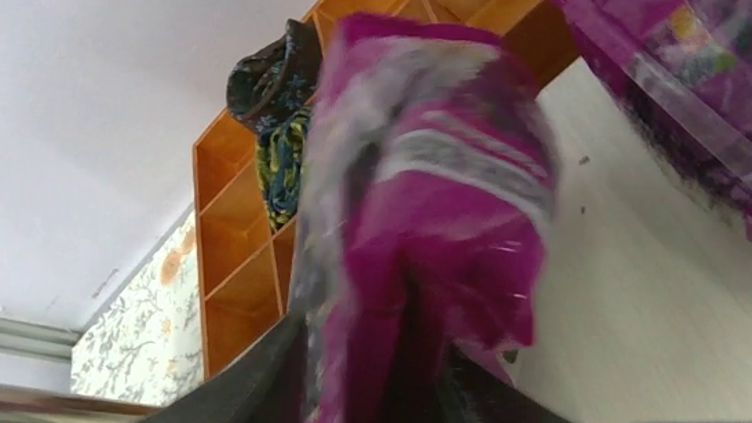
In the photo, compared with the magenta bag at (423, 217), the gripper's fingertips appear lower.
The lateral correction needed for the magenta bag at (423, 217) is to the right.
